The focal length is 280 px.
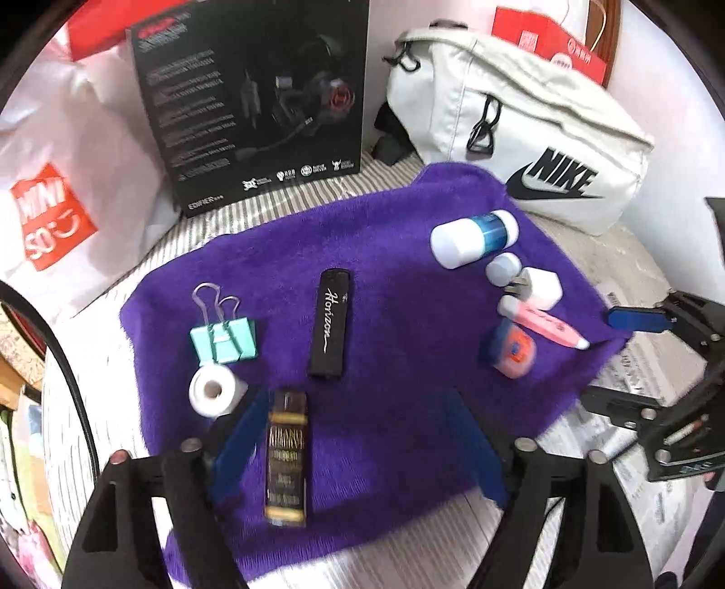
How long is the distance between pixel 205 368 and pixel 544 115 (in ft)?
1.202

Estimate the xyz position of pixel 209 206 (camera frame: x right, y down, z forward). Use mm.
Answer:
(-162, -117, 254)

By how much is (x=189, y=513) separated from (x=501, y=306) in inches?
8.36

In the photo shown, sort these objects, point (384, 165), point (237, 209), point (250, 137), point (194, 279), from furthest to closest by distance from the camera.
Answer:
1. point (384, 165)
2. point (237, 209)
3. point (250, 137)
4. point (194, 279)

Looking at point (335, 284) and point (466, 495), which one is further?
point (335, 284)

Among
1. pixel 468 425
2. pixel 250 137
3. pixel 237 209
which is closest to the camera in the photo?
pixel 468 425

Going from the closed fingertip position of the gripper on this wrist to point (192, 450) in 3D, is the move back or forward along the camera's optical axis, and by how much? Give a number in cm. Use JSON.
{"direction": "back", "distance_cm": 6.7}

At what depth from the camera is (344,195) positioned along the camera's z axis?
273 mm

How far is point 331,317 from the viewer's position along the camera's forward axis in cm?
17.7

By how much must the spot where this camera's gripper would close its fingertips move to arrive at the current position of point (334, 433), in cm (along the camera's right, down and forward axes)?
(-1.4, 3.3, 1.9)

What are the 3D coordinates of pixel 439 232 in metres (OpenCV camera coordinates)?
(0.062, -0.063, 0.201)

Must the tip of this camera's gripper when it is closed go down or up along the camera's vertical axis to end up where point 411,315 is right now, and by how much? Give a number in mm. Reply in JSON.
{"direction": "up", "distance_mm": 35}

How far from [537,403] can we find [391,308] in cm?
12.5

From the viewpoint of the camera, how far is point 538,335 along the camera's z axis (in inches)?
7.25

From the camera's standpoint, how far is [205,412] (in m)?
0.123

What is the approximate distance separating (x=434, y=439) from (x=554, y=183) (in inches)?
11.28

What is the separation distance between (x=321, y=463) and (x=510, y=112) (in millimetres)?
331

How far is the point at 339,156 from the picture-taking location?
0.270m

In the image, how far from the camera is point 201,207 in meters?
0.251

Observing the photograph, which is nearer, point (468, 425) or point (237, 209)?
point (468, 425)

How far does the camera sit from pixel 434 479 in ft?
0.443

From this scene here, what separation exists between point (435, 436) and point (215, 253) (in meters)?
0.193

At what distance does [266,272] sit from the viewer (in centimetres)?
20.3

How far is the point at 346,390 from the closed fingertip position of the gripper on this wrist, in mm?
35

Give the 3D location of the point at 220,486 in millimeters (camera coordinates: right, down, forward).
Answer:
(-39, 49, 61)

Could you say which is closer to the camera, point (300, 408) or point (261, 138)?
point (300, 408)

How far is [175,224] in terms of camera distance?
0.825 ft
